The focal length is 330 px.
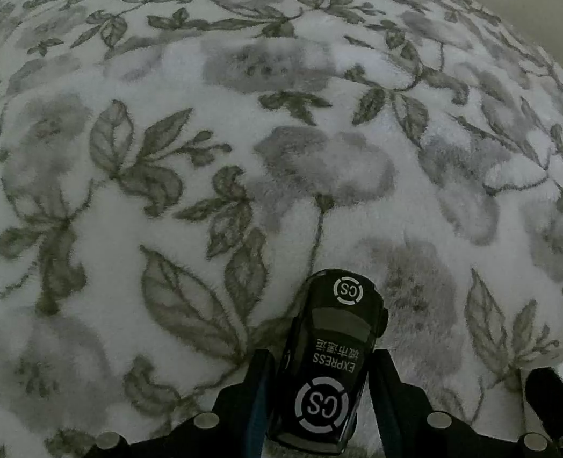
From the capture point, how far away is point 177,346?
4.75 inches

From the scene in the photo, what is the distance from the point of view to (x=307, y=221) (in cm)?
14.5

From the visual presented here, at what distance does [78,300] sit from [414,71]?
223mm

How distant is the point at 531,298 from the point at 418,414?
0.126 meters

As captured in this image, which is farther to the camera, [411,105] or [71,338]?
[411,105]

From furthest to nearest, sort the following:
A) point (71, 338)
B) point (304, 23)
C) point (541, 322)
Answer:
1. point (304, 23)
2. point (541, 322)
3. point (71, 338)

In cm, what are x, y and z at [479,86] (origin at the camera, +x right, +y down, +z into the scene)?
(14.3, -11.4, 20.0)

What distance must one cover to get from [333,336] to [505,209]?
136 millimetres

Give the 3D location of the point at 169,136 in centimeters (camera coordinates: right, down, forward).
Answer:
(-5.6, -4.7, 15.3)

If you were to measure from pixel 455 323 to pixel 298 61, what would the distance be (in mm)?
164

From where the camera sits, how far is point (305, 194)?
0.150m

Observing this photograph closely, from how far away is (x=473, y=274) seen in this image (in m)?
0.145

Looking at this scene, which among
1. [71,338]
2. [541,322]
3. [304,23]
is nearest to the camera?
[71,338]

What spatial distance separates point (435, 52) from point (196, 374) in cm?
25.9

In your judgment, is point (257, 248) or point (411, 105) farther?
point (411, 105)

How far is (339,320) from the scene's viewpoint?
110 millimetres

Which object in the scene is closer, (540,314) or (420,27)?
(540,314)

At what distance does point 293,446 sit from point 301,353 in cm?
3.4

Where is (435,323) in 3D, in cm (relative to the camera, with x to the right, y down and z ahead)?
(7.0, 4.2, 13.4)

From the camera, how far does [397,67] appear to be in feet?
0.593

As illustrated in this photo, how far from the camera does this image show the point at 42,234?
0.130m

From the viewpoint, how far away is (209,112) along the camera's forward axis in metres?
0.161

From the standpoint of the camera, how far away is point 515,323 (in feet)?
0.454
